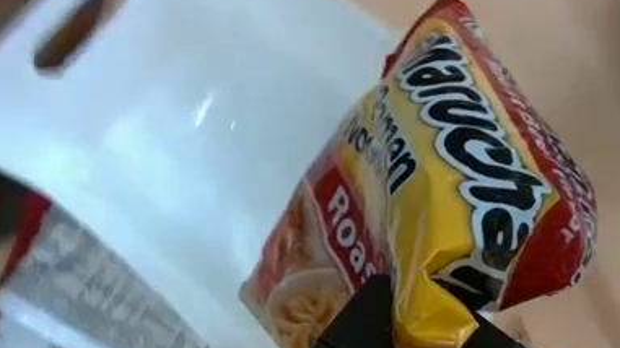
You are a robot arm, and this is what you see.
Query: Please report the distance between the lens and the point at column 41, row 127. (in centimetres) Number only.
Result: 24.0
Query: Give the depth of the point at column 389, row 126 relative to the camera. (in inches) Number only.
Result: 4.2
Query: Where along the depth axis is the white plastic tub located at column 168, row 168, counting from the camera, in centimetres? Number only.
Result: 26.1
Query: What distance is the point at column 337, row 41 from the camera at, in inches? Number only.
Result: 10.1
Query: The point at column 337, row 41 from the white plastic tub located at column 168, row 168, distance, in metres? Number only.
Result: 0.100
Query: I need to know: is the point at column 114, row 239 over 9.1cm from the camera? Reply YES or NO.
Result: YES.
